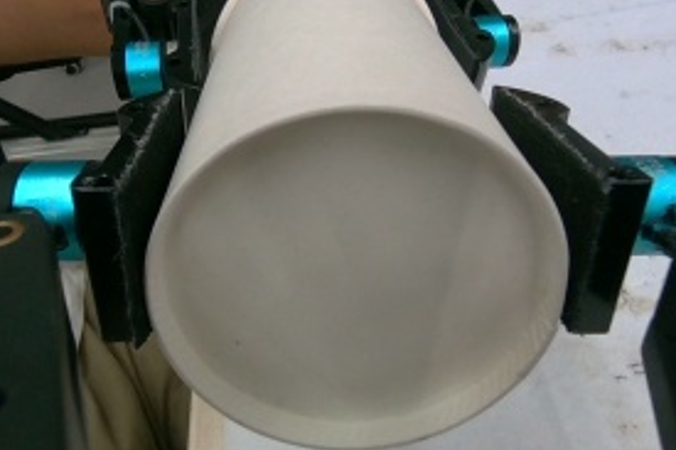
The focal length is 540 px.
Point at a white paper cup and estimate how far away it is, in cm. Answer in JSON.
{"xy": [357, 254], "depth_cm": 7.3}
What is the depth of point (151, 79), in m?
0.141
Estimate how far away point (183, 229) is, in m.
0.071
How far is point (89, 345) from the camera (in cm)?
33.2
